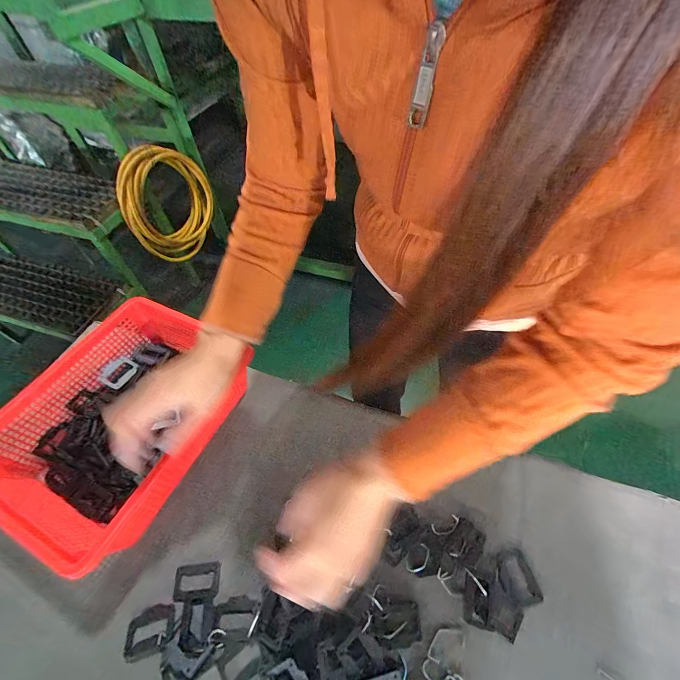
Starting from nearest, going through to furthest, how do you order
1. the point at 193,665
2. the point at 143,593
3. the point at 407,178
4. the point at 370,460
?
the point at 407,178, the point at 370,460, the point at 193,665, the point at 143,593

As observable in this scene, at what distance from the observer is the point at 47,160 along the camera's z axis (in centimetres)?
173.4

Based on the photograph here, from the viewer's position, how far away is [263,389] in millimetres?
521

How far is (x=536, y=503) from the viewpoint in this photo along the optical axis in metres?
0.425

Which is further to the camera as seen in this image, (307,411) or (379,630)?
(307,411)

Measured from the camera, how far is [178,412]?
319 millimetres

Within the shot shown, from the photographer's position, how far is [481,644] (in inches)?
13.68

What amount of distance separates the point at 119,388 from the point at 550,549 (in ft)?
2.050

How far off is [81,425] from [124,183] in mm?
952

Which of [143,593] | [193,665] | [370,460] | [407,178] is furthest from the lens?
[143,593]

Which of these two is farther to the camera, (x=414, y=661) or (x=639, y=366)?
(x=414, y=661)

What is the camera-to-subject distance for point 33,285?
115.7cm

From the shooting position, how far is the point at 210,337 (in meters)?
0.338

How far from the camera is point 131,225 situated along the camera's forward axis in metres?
1.110

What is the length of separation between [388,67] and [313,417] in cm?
42.6

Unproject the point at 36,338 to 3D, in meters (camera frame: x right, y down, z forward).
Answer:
(-1.537, -0.009, 1.644)

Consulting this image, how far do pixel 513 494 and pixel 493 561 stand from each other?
8.8cm

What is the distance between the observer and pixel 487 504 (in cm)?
42.7

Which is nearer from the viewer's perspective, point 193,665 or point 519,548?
point 193,665

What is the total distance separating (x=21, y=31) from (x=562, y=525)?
247.0 centimetres

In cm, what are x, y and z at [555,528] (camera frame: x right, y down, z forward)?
(27.1, 23.7, 40.8)

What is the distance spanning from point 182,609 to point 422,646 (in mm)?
268

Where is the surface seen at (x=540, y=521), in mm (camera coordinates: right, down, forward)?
(255, 231, 414)
